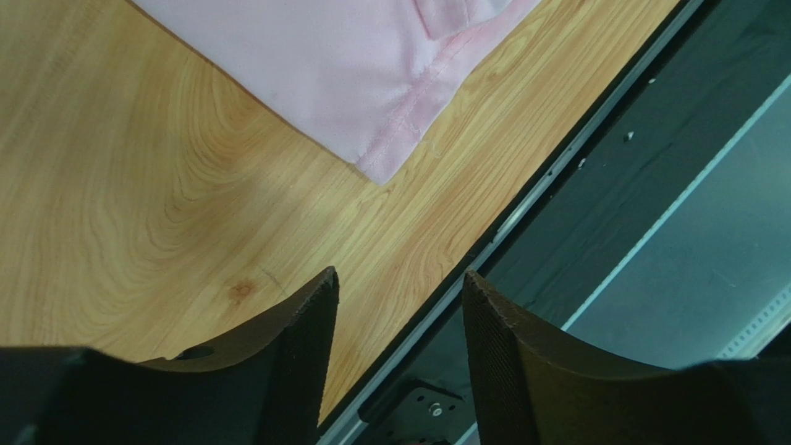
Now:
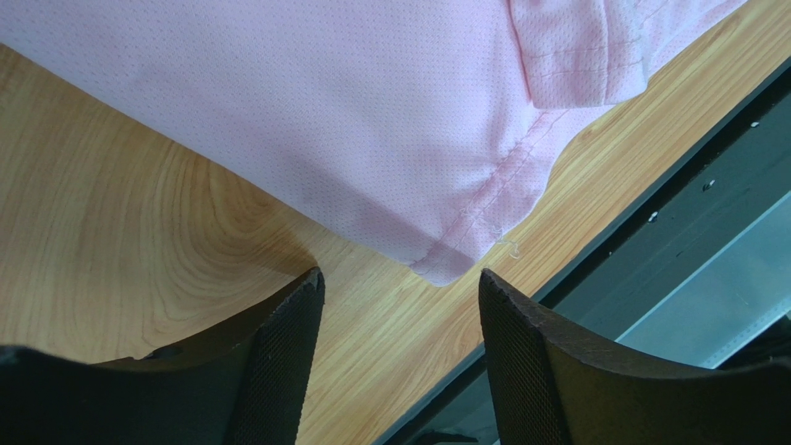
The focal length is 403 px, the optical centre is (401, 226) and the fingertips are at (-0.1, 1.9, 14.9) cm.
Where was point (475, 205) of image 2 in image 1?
[398, 113]
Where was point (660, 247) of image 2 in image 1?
[603, 194]
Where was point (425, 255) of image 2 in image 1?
[366, 151]
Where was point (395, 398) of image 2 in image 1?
[372, 327]
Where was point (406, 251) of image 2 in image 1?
[351, 148]
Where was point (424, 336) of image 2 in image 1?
[388, 257]
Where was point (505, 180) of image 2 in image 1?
[418, 93]
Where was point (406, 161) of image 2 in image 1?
[345, 78]
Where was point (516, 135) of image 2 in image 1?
[423, 62]
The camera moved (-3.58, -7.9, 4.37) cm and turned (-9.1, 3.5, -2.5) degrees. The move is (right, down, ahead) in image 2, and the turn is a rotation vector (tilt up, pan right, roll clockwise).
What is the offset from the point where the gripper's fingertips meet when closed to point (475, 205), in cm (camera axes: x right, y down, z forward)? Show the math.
In image 1: (398, 113)
Lens distortion: small
Without the rotation = (398, 113) rotated by (9.1, -3.5, 2.5) degrees = (379, 39)
Shift in y = 39 − 205 = -166 px
Pixels from centre = 39 − 226 = -187 px
Depth = (focal length × move down − pixels from centre × move ahead) / shift = (403 × (-7.9) − (-187) × 4.37) / (-166) = (-3183.7 − (-817.19)) / (-166) = -2366.51 / (-166) = 14.3 cm
Right of the camera = (x − centre x) × depth / focal length = (475 − 401) × 14.3 / 403 = 2.6 cm
Down from the camera = (y − centre y) × depth / focal length = (205 − 226) × 14.3 / 403 = -0.7 cm
From the fingertips = (right, down, depth) − fingertips = (2.6, -0.7, 14.3) − (-0.1, 1.9, 14.9) = (2.7, -2.6, -0.6) cm
Between the fingers? no
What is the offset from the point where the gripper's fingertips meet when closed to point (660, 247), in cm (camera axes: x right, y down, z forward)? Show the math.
In image 1: (603, 194)
Lens distortion: small
Without the rotation = (603, 194) rotated by (9.1, -3.5, 2.5) degrees = (580, 138)
Shift in y = 138 − 247 = -109 px
Pixels from centre = 138 − 226 = -88 px
Depth = (focal length × move down − pixels from centre × move ahead) / shift = (403 × (-7.9) − (-88) × 4.37) / (-109) = (-3183.7 − (-384.56)) / (-109) = -2799.14 / (-109) = 25.7 cm
Right of the camera ≈ 16.8 cm
Down from the camera ≈ 1.4 cm
From the fingertips = (right, down, depth) − fingertips = (16.8, 1.4, 25.7) − (-0.1, 1.9, 14.9) = (16.9, -0.5, 10.8) cm
Between the fingers? no
